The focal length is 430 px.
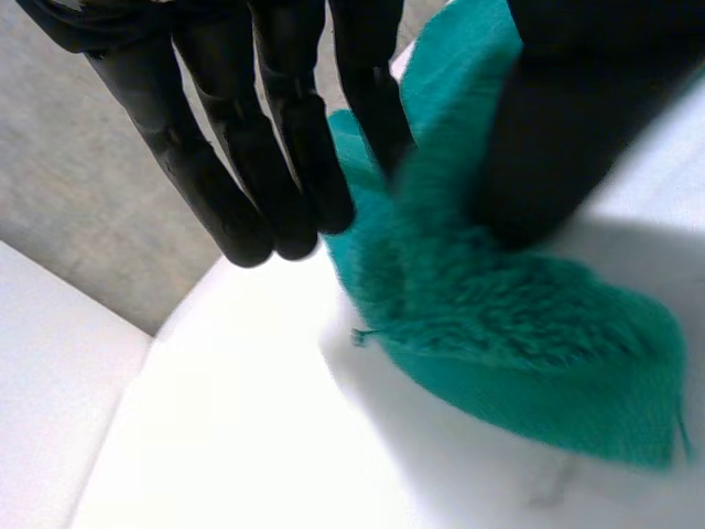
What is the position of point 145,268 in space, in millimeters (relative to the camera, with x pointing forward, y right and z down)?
(582, -280, 0)

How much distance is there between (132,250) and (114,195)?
74mm

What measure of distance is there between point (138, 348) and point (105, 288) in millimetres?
104

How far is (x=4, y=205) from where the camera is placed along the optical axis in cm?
51.8

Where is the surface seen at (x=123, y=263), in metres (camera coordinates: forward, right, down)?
(0.571, -0.305, -0.006)

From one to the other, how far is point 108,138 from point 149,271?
0.576ft

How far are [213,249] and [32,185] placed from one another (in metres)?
0.224

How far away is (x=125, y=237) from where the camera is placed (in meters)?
0.563

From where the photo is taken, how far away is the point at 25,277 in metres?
0.492

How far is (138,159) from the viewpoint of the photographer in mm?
542

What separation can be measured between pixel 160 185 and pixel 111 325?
187mm

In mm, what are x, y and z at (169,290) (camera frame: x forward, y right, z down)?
(599, -256, 31)

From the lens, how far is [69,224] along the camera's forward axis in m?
0.541

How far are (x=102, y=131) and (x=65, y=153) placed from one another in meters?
0.052

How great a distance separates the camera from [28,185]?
1.703 ft

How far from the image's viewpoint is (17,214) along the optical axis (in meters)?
0.524

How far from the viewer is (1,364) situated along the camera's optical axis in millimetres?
379

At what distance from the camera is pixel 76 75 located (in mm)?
508
